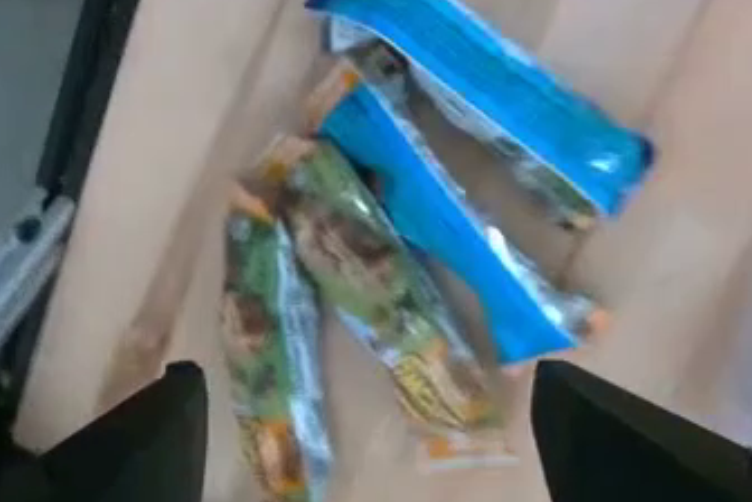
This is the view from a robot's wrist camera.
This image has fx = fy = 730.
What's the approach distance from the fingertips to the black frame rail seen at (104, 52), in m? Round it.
Close to 0.19m.
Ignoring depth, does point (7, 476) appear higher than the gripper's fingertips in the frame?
No.
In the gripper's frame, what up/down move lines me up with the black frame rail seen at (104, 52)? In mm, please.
Move 38mm up.
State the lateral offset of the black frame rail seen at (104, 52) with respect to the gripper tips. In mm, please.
About 92mm left, I think.
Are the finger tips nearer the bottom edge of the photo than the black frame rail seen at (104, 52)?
Yes.
